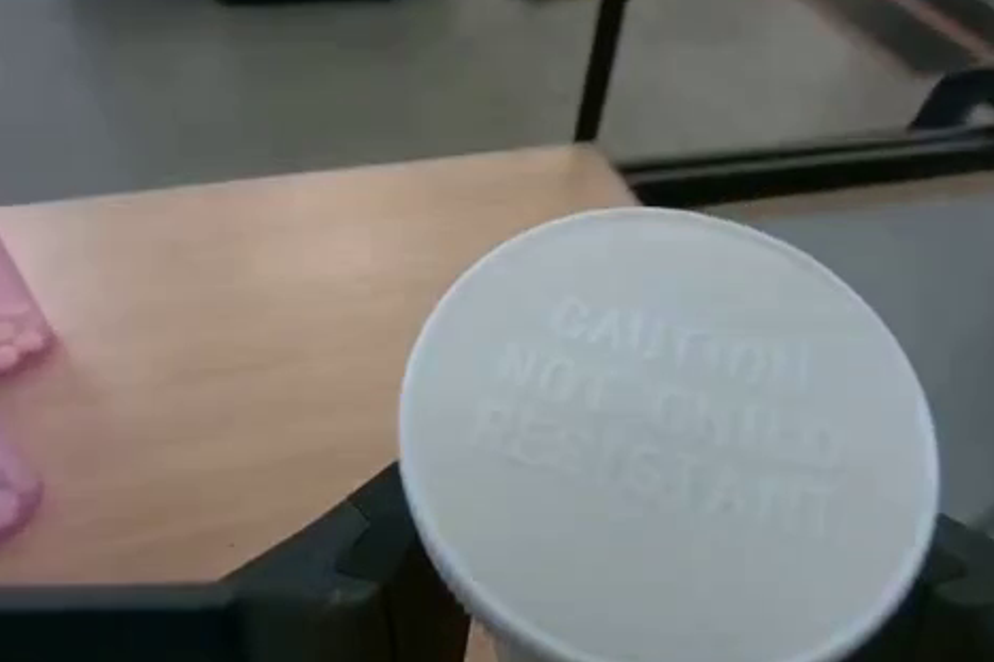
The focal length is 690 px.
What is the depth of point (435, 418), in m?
0.066
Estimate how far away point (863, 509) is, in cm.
6.2
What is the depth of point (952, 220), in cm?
36.8
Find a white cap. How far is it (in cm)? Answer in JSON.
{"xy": [669, 456], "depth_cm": 6.4}
